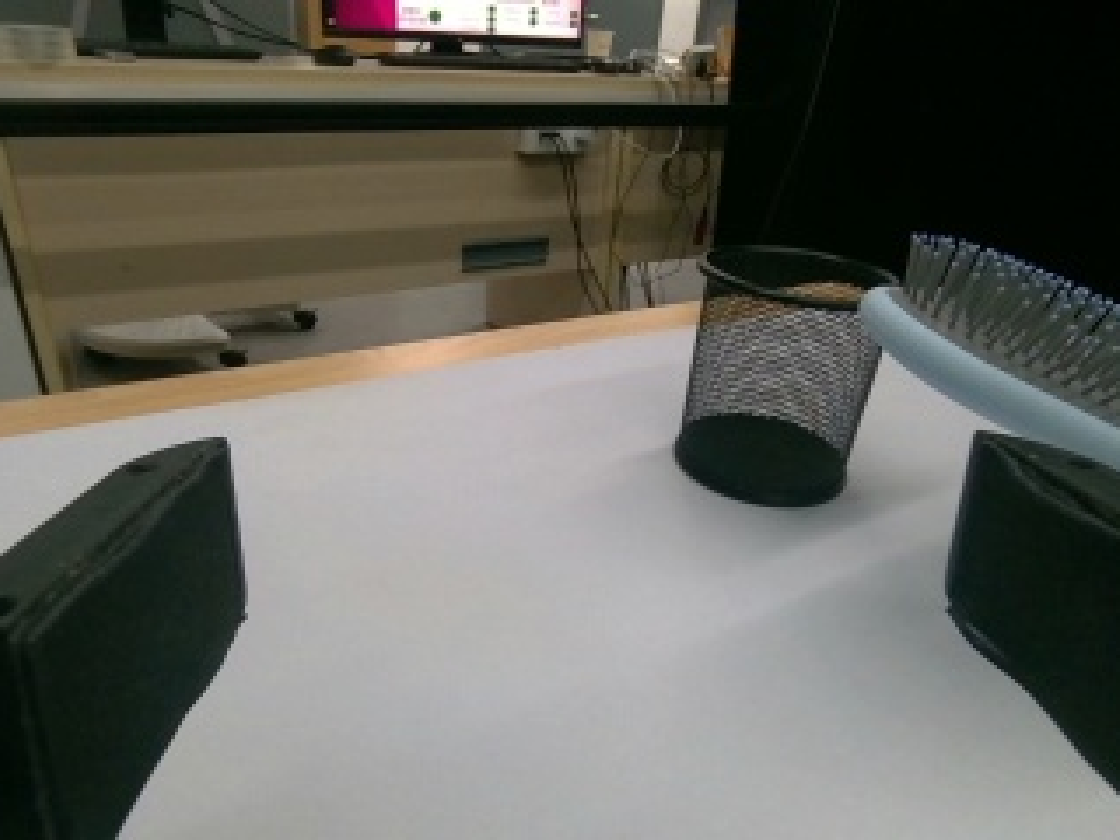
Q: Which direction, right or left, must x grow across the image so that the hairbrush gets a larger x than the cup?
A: right
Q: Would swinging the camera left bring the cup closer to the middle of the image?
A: no
